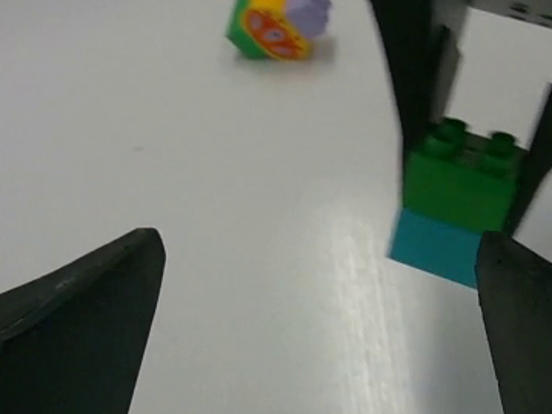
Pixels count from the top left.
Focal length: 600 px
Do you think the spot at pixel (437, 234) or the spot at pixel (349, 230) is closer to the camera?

the spot at pixel (437, 234)

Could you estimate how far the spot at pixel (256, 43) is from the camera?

48.0 centimetres

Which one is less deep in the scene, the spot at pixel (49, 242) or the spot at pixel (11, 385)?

the spot at pixel (11, 385)

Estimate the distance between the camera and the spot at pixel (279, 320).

39.1 centimetres

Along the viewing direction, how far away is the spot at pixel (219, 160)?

45.9 centimetres

